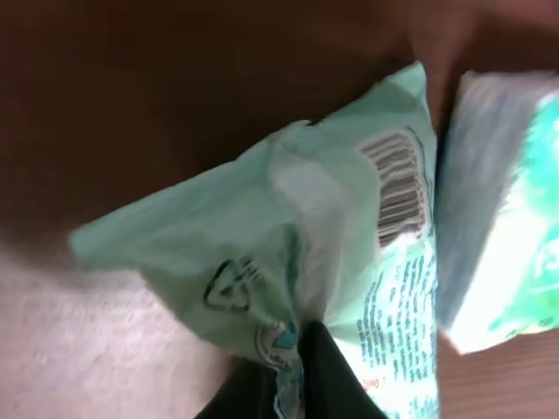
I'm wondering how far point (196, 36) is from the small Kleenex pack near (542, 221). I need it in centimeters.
Around 9.0 centimeters.

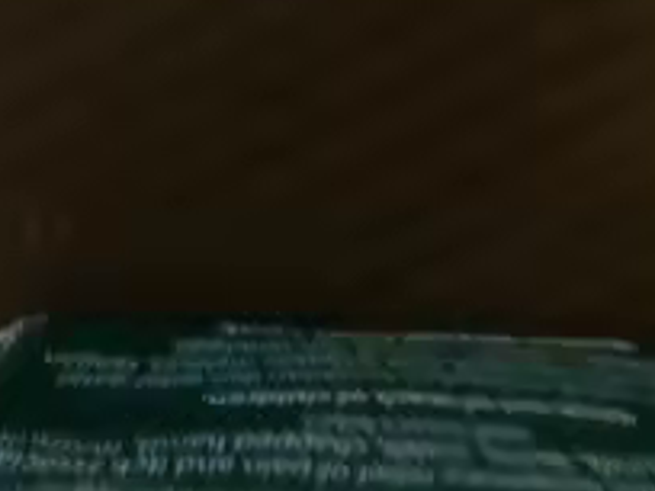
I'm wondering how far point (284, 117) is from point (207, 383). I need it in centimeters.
Around 2.0 centimeters.

